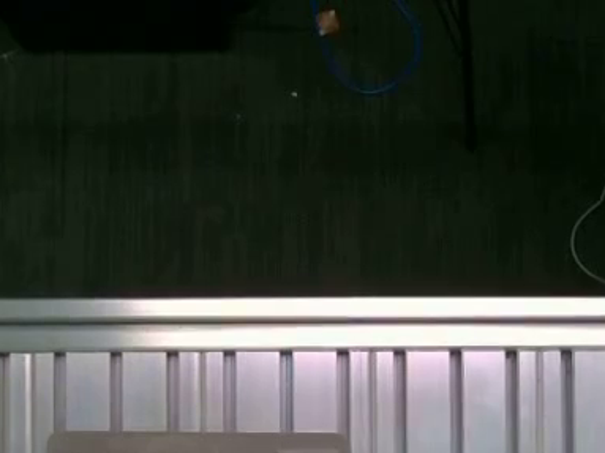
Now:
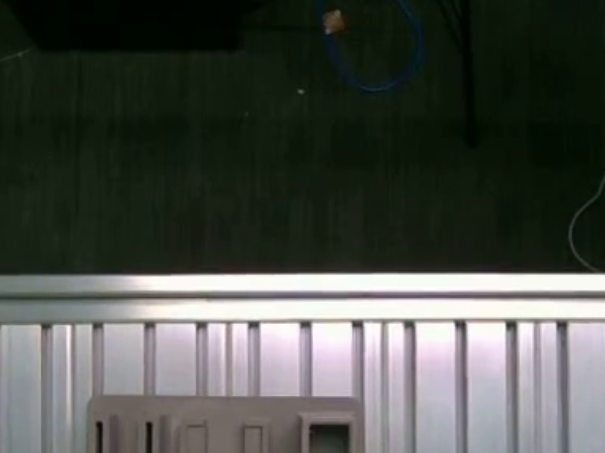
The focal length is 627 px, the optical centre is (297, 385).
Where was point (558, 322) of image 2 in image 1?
[562, 350]
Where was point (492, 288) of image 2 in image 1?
[490, 313]
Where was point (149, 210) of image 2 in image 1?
[137, 217]
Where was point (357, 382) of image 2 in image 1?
[343, 417]
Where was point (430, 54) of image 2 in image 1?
[428, 55]
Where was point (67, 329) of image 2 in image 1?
[26, 358]
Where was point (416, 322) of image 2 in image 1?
[407, 351]
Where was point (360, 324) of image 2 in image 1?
[346, 353]
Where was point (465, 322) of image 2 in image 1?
[460, 351]
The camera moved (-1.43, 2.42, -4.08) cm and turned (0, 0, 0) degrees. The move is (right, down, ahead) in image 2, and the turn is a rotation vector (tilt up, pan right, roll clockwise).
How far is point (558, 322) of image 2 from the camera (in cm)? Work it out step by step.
In image 1: (562, 350)
Lens distortion: small
With the camera's turn undone = (562, 350) rotated by (0, 0, 0) degrees = (562, 350)
Parallax in y = 350 - 322 = 28 px
Pixels from centre = 350 - 385 = -35 px
Depth = (focal length * move down - pixels from centre * move ahead) / parallax = (627 * 2.42 - (-35) * (-4.08)) / 28 = (1517.34 - 142.8) / 28 = 1374.54 / 28 = 49.1 cm
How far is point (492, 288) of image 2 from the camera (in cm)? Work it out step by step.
In image 1: (490, 313)
Lens distortion: small
With the camera's turn undone = (490, 313) rotated by (0, 0, 0) degrees = (490, 313)
Parallax in y = 313 - 288 = 25 px
Pixels from centre = 313 - 385 = -72 px
Depth = (focal length * move down - pixels from centre * move ahead) / parallax = (627 * 2.42 - (-72) * (-4.08)) / 25 = (1517.34 - 293.76) / 25 = 1223.58 / 25 = 48.9 cm
